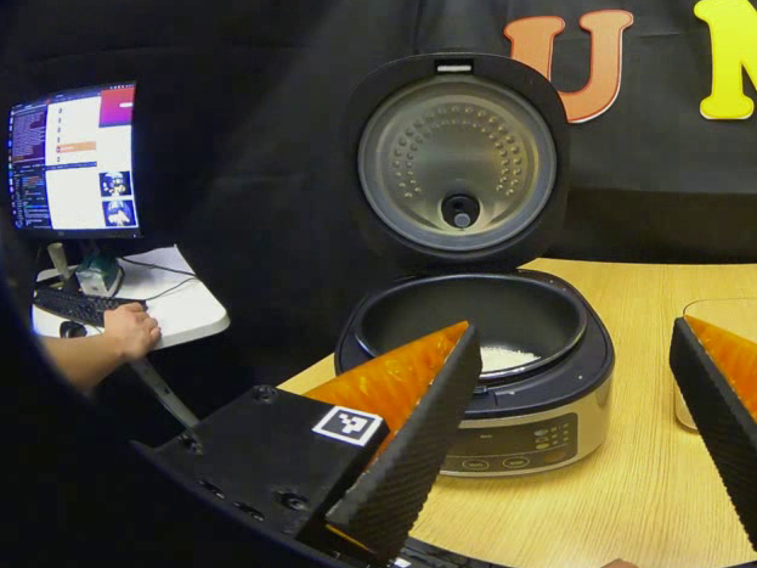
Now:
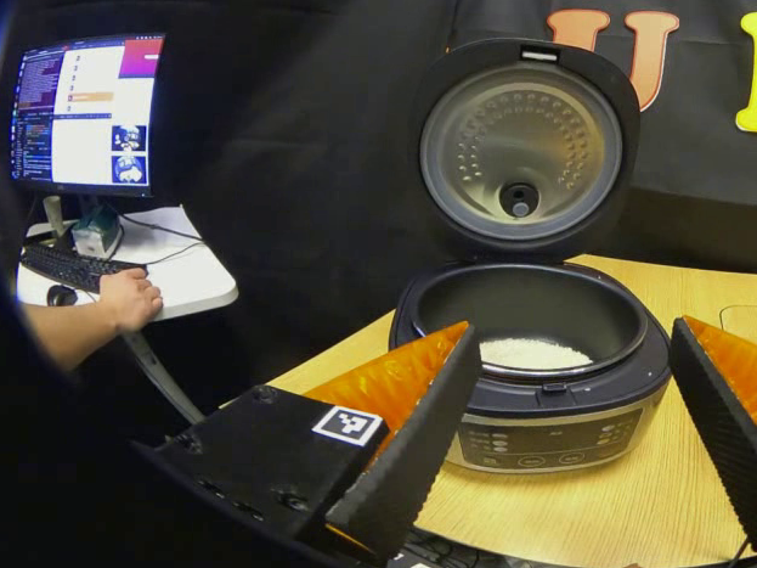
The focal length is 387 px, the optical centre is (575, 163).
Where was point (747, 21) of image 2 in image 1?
[701, 8]
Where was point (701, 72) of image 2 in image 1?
[660, 65]
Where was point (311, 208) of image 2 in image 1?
[297, 236]
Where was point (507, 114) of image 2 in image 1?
[435, 128]
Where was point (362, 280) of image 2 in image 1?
[355, 302]
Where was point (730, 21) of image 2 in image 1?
[684, 10]
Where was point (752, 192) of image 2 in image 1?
[726, 182]
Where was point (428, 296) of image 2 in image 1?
[374, 310]
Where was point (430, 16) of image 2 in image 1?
[391, 38]
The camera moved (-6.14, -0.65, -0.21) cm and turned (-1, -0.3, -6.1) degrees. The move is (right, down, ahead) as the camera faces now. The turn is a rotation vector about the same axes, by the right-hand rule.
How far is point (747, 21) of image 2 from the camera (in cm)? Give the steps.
In image 1: (701, 8)
Lens distortion: too large to triangulate
Depth by eye ≈ 70.2 cm
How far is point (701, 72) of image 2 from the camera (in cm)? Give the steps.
In image 1: (660, 65)
Lens distortion: too large to triangulate
Depth by eye ≈ 75.1 cm
